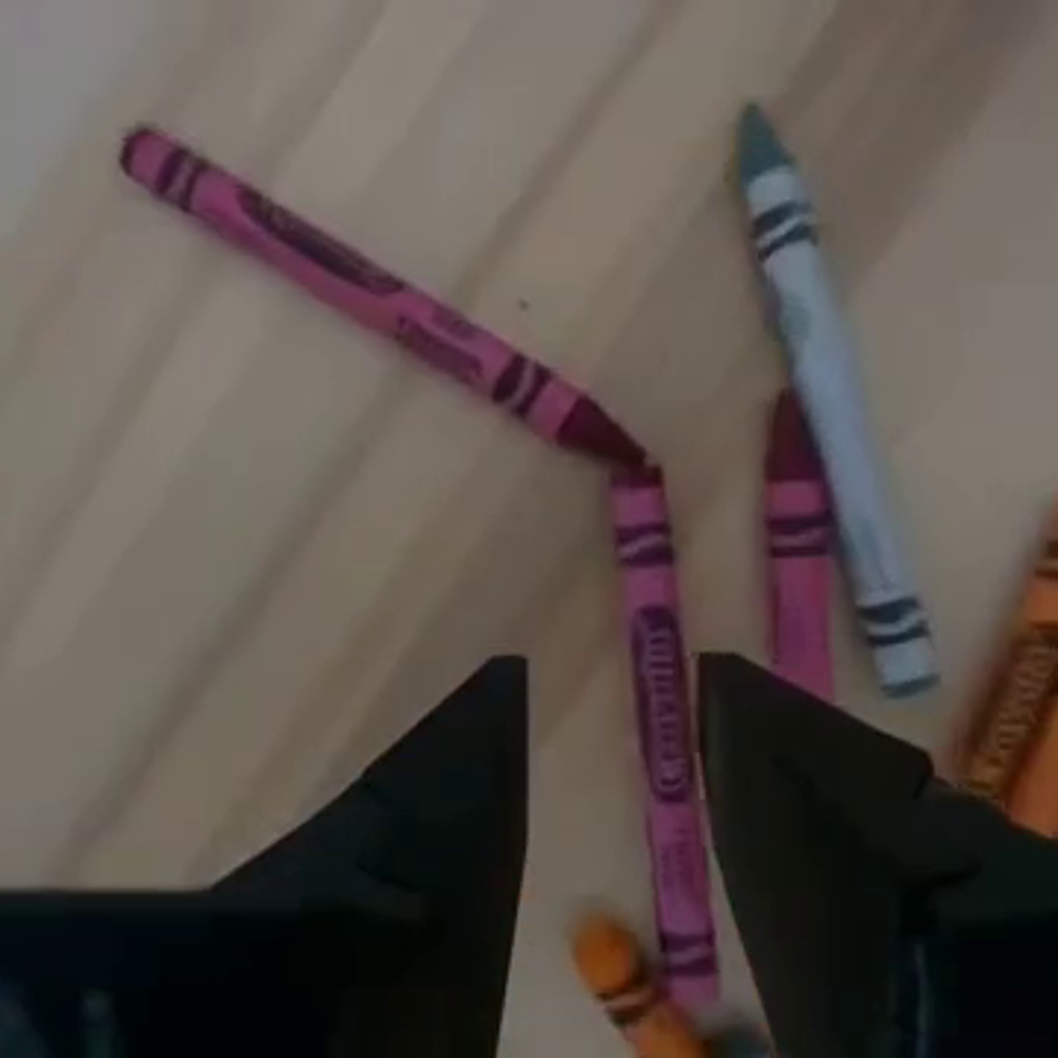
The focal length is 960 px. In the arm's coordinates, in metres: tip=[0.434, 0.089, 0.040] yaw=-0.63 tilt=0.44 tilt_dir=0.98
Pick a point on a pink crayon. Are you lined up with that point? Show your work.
Pink crayon: pixel (656, 733)
Spot straight below the gripper: (614, 685)
Gap right in the image ≈ 0.006 m
Gap up in the image ≈ -0.007 m
Image right, in the arm's axes = (cos(yaw), sin(yaw)) = (cos(-0.63), sin(-0.63)) = (0.808, -0.589)
Image up, in the arm's axes = (-sin(yaw), cos(yaw)) = (0.589, 0.808)
Move = gap right · image right + gap up · image up = 0.006 · (0.808, -0.589) + (-0.007) · (0.589, 0.808) = (0.001, -0.009) m
New position = tip + move = (0.434, 0.089) + (0.001, -0.009) = (0.435, 0.080) m
Length of the move = √(0.001² + (-0.009)²) = 0.009 m
Lined up (within 0.02 m)? 0.009 < 0.02, so yes
